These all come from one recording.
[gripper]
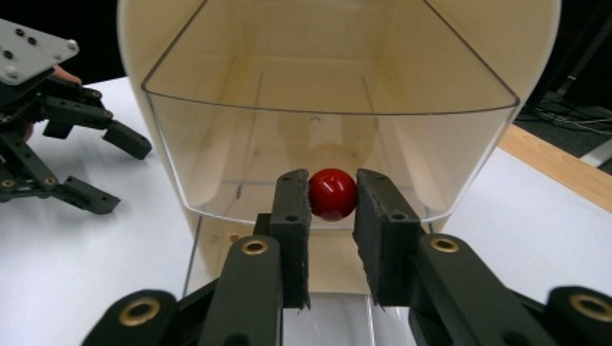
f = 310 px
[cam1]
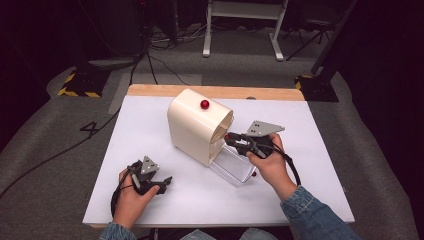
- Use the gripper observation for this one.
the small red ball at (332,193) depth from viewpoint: 96 millimeters
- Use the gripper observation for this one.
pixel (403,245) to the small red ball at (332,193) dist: 28 millimeters
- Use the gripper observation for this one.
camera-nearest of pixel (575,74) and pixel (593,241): pixel (593,241)
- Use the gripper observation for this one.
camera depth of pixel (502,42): 117 millimeters
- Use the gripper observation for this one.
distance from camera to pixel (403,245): 74 millimeters
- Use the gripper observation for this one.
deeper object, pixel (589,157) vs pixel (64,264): pixel (589,157)
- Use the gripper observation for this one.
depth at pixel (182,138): 110 millimeters
